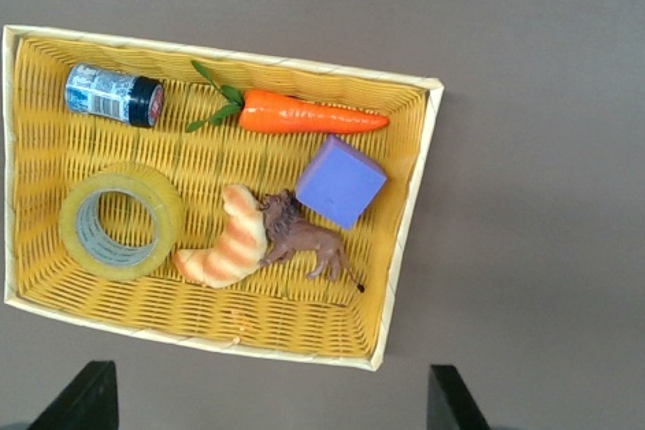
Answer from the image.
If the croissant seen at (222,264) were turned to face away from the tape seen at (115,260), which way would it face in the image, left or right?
Right
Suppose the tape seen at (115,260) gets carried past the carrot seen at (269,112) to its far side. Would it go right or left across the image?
Right
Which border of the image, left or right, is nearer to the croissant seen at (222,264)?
Left
